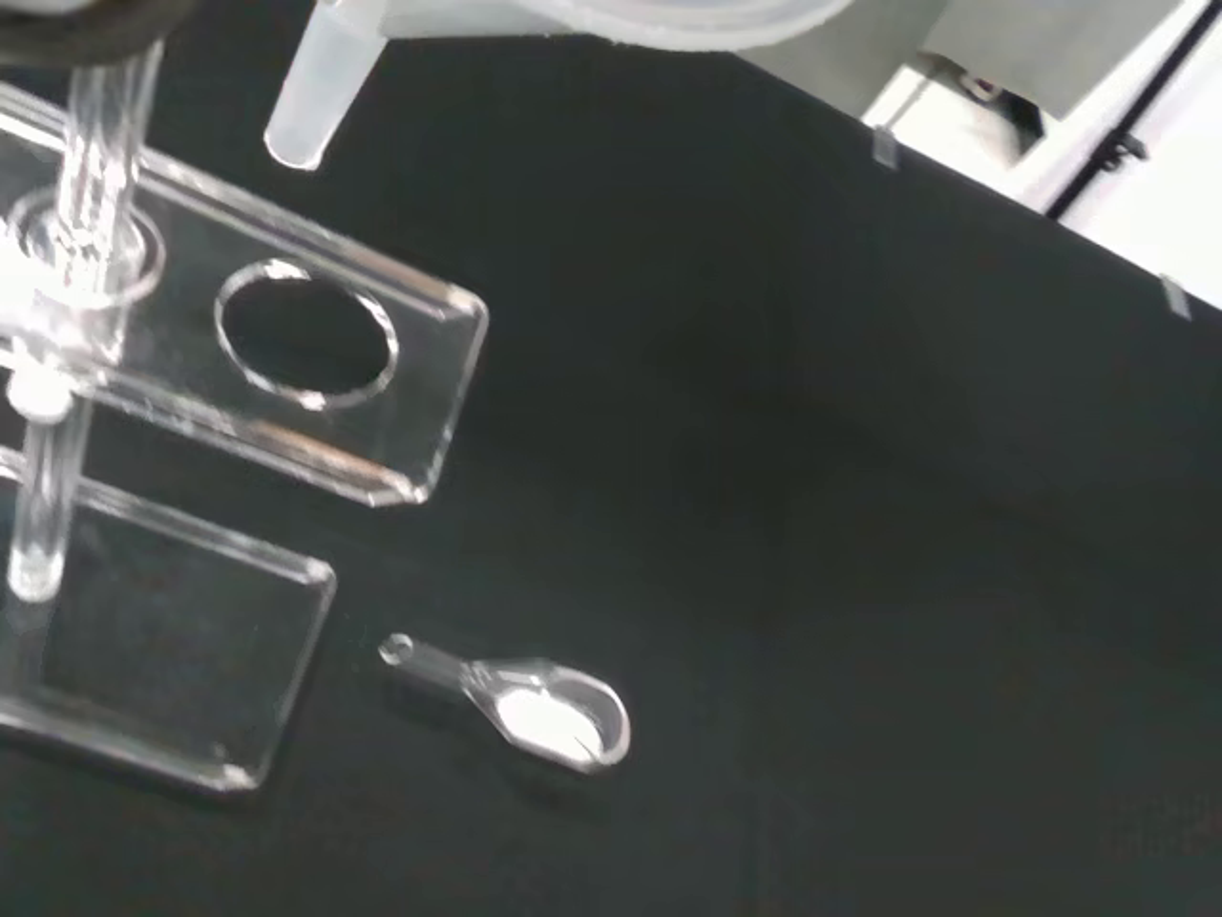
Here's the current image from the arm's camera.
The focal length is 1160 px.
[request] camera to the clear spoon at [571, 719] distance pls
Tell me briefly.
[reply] About 48.8 centimeters.
